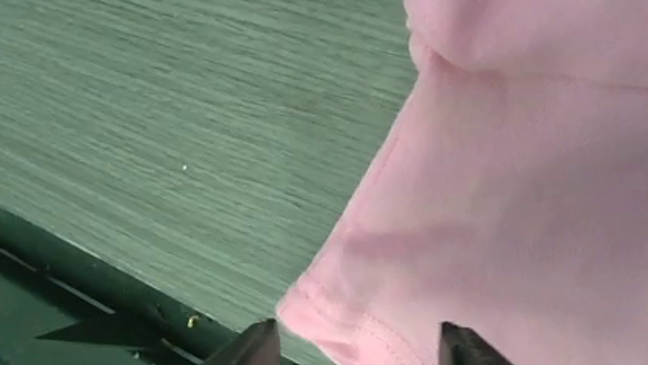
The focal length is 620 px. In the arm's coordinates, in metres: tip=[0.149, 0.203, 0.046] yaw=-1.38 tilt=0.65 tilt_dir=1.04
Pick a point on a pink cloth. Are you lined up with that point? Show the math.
Pink cloth: at (615, 184)
Spot straight below the gripper: (421, 278)
Error right in the picture ≈ 0.048 m
Error up in the picture ≈ 0.037 m
Picture right, in the arm's axes = (cos(yaw), sin(yaw)) = (cos(-1.38), sin(-1.38)) = (0.190, -0.982)
Picture up, in the arm's axes = (-sin(yaw), cos(yaw)) = (0.982, 0.190)
Move = error right * picture right + error up * picture up = 0.048 * (0.190, -0.982) + 0.037 * (0.982, 0.190) = (0.045, -0.040) m
Goal = tip + move = (0.149, 0.203) + (0.045, -0.040) = (0.194, 0.163) m
Distance to move = sqrt(0.045^2 + (-0.040)^2) = 0.060 m
Lined up (within 0.02 m)? 0.060 >= 0.02, so no
